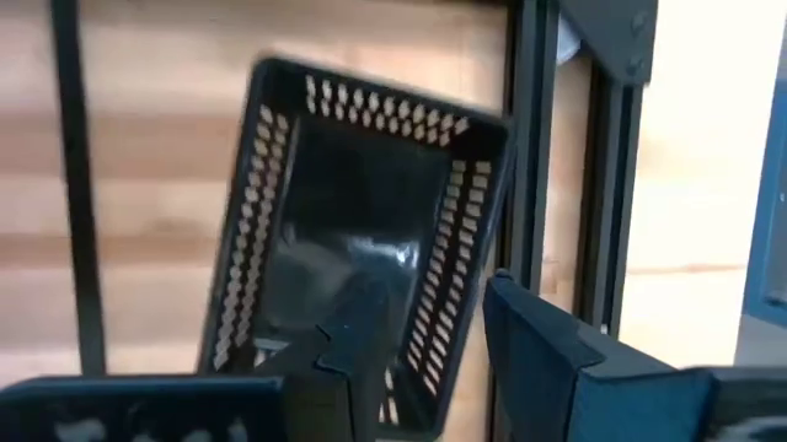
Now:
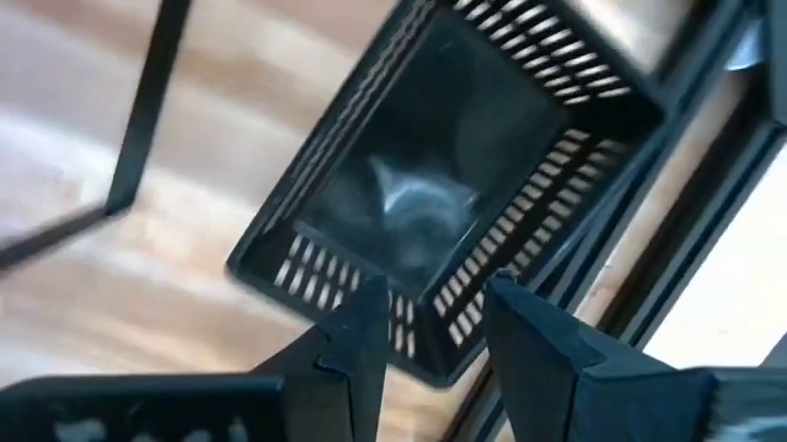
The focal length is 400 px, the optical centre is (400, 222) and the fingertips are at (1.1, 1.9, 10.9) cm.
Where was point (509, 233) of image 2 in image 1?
[440, 273]
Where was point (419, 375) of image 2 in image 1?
[405, 438]
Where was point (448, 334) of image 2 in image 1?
[425, 386]
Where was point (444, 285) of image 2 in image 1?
[410, 339]
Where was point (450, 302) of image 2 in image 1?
[418, 355]
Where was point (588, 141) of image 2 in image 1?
[467, 168]
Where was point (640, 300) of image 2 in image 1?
[591, 292]
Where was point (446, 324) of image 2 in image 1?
[421, 376]
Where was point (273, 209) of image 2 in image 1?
[215, 332]
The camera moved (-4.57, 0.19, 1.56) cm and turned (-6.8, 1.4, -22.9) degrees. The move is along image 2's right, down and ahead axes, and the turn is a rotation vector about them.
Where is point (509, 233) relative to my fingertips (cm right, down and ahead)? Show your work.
In image 1: (440, 273)
Lens distortion: small
With the camera's turn undone = (440, 273) rotated by (6.8, -1.4, 22.9) degrees = (417, 236)
Disparity in x = 417 - 509 = -92 px
Pixels from centre = 417 - 400 = 17 px
Depth = (focal length × move right - pixels from centre × move ahead) / disparity = (400 × (-4.57) - 17 × 1.56) / (-92) = (-1828 - 26.52) / (-92) = -1854.52 / (-92) = 20.2 cm
Right of the camera = (x - centre x) × depth / focal length = (509 - 400) × 20.2 / 400 = 5.5 cm
Down from the camera = (y - centre y) × depth / focal length = (233 - 222) × 20.2 / 400 = 0.6 cm
Offset = (right, down, depth) - fingertips = (5.5, 0.6, 20.2) - (1.1, 1.9, 10.9) = (4.4, -1.3, 9.3) cm
Is that point where the fingertips would close? no
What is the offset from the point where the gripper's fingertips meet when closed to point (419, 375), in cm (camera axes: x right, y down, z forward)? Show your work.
In image 1: (405, 438)
Lens distortion: small
With the camera's turn undone = (405, 438) rotated by (6.8, -1.4, 22.9) degrees = (324, 366)
Disparity in x = 324 - 419 = -95 px
Pixels from centre = 324 - 400 = -76 px
Depth = (focal length × move right - pixels from centre × move ahead) / disparity = (400 × (-4.57) - (-76) × 1.56) / (-95) = (-1828 - (-118.56)) / (-95) = -1709.44 / (-95) = 18.0 cm
Right of the camera = (x - centre x) × depth / focal length = (419 - 400) × 18.0 / 400 = 0.9 cm
Down from the camera = (y - centre y) × depth / focal length = (375 - 222) × 18.0 / 400 = 6.9 cm
Offset = (right, down, depth) - fingertips = (0.9, 6.9, 18.0) - (1.1, 1.9, 10.9) = (-0.2, 5.0, 7.1) cm
Is that point where the fingertips would close? no
